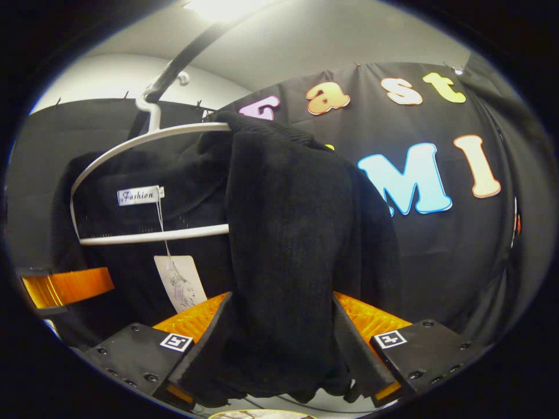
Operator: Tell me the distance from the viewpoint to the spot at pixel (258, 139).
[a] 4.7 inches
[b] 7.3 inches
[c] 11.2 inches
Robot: a
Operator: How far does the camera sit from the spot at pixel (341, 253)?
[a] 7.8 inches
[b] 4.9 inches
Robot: b
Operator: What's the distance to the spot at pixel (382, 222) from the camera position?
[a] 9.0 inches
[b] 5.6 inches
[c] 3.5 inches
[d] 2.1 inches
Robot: b
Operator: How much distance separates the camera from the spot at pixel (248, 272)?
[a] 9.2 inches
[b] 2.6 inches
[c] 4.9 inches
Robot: c
